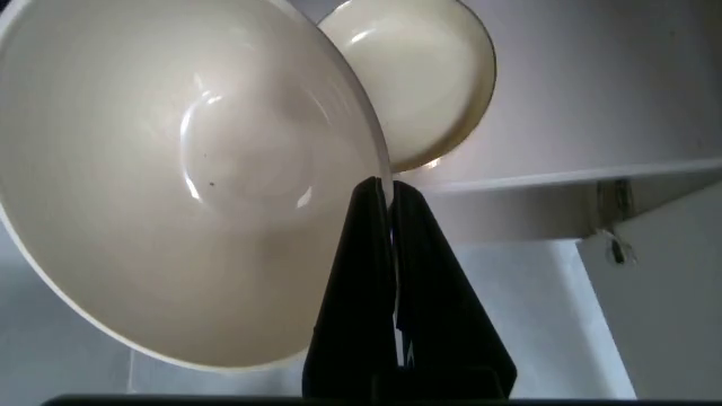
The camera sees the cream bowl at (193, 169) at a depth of 198 mm.
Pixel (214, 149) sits 196 mm from the camera.
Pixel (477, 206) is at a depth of 466 mm.
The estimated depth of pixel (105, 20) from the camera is 147 mm.
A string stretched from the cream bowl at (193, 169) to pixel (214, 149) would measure 16 mm.
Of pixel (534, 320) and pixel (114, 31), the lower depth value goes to pixel (114, 31).
